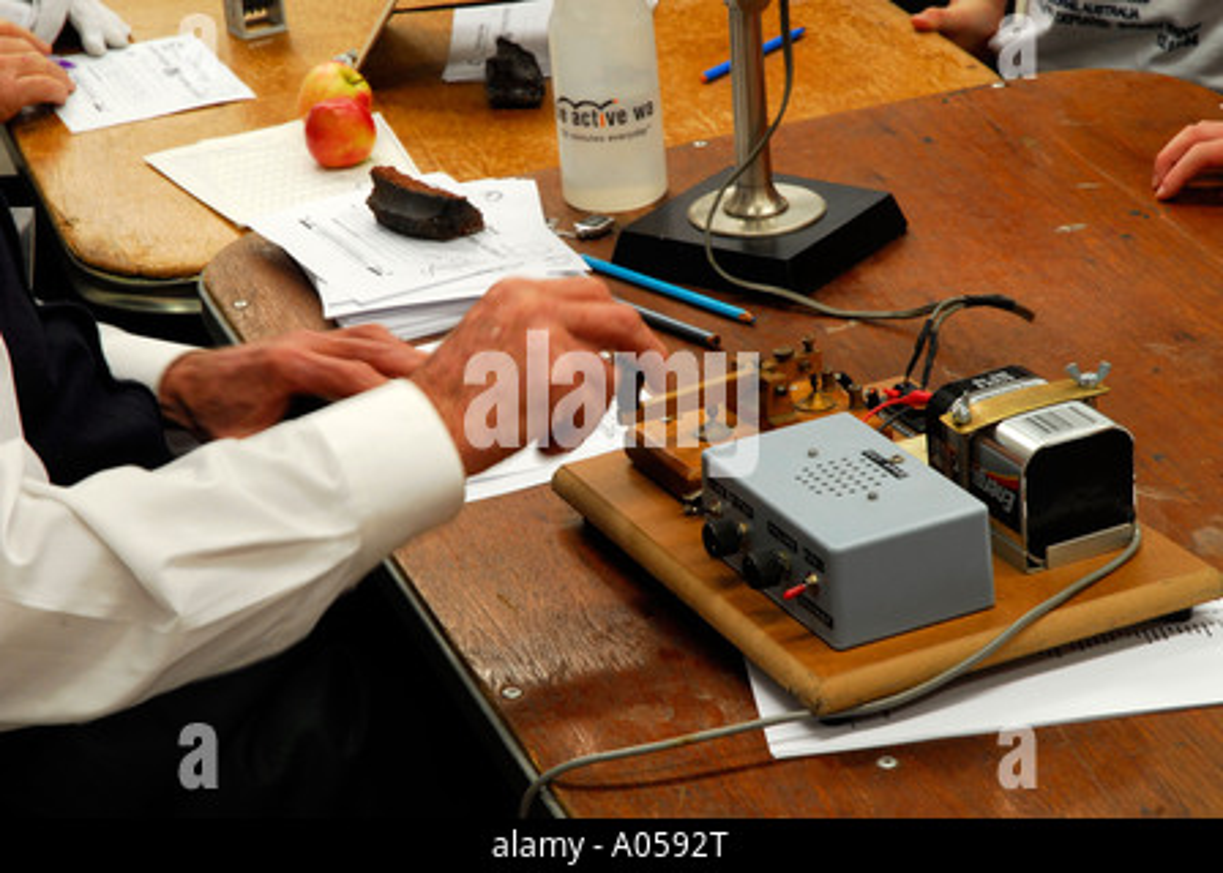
The photo places the blue pen located at <670, 290> at a depth of 1.68 m.
The photo places pixel <1164, 626> at a depth of 1.29 m.
The photo places pixel <39, 129> at a depth of 2.19 m.
The photo places the lamp base located at <768, 252> at a depth of 1.67 m.
The photo places pixel <1098, 647> at a depth of 1.28 m.
The photo places pixel <667, 4> at a depth of 2.40 m.
Going straight from the blue pen located at <670, 290> to the lamp base located at <768, 252> covers 0.08 m.
The segment joining pixel <1098, 647> and pixel <667, 4> has a length of 1.28 m.
